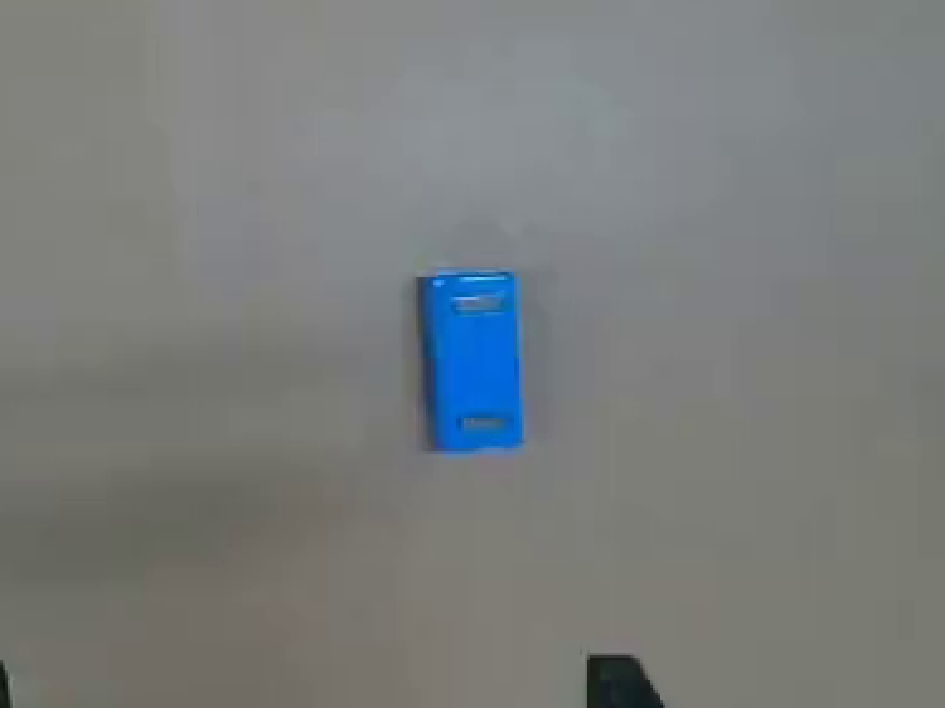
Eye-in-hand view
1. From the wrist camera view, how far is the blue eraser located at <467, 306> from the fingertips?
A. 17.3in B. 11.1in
A. 17.3in
